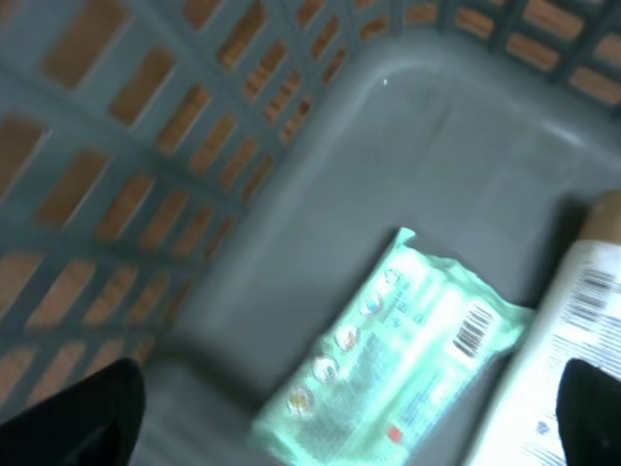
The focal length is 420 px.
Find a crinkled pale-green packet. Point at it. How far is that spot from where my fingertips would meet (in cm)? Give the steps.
Where the fingertips would meet: pixel (340, 383), depth: about 9.5 cm
Crinkled pale-green packet: pixel (422, 329), depth: about 20.5 cm
Forward = object depth - fingertip depth = 20.5 - 9.5 = 11.0 cm
Right of the fingertips: about 3.9 cm
Down from the fingertips: about 1.3 cm
Total distance = sqrt(forward^2 + right^2 + down^2) = sqrt(11.0^2 + 3.9^2 + 1.3^2) = 11.7 cm
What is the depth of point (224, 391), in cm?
22.9
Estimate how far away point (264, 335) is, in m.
0.230
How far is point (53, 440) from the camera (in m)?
0.067
